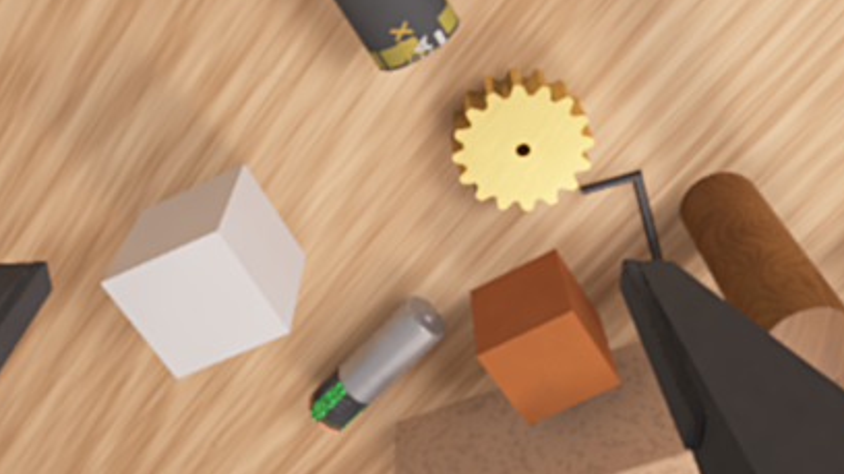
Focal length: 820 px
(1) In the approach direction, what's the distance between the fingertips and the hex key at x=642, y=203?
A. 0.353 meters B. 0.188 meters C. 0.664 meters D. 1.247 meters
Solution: B
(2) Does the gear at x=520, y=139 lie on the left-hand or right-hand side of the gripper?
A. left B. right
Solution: B
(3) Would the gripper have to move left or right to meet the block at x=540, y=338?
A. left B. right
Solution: B
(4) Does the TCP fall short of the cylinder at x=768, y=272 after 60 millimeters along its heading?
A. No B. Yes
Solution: B
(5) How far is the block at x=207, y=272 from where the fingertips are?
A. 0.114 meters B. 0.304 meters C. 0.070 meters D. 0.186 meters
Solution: D
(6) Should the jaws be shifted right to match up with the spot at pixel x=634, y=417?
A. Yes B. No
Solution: A
